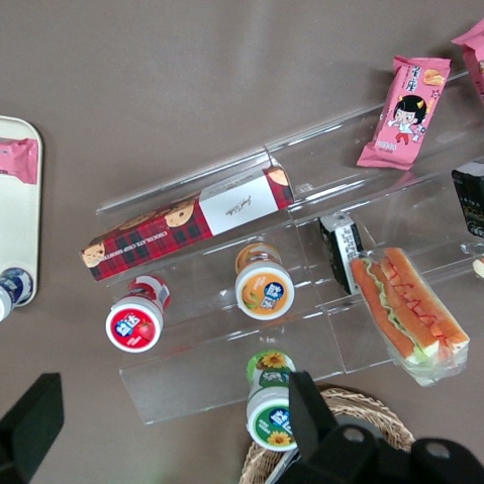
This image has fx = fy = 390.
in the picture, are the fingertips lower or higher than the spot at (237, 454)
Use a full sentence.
In the picture, the fingertips appear higher than the spot at (237, 454).
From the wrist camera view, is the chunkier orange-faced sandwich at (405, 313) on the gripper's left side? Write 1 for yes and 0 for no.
0
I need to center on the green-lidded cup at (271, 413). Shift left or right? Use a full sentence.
The lateral correction needed for the green-lidded cup at (271, 413) is to the right.
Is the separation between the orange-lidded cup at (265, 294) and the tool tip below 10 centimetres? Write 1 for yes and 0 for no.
0
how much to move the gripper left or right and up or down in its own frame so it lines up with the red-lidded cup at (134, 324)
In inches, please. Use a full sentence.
To center the red-lidded cup at (134, 324) on the tool axis, the gripper moves 2 inches left and 2 inches down.
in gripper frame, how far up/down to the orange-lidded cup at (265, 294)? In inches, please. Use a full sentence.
The gripper's vertical error to the orange-lidded cup at (265, 294), expressed in its own frame, is 1 inch down.
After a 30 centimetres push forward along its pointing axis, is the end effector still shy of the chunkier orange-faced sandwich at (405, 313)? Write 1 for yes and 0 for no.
0
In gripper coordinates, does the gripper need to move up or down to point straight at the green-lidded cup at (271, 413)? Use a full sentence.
For pointing at the green-lidded cup at (271, 413), the required vertical shift in the gripper's own frame is down.
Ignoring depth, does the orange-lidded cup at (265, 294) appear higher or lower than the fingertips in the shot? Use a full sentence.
The orange-lidded cup at (265, 294) is higher in the shot.
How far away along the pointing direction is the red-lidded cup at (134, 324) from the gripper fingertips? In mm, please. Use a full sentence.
Ignoring sideways offset, the red-lidded cup at (134, 324) is ahead of the fingertips along the tool axis by 221 millimetres.
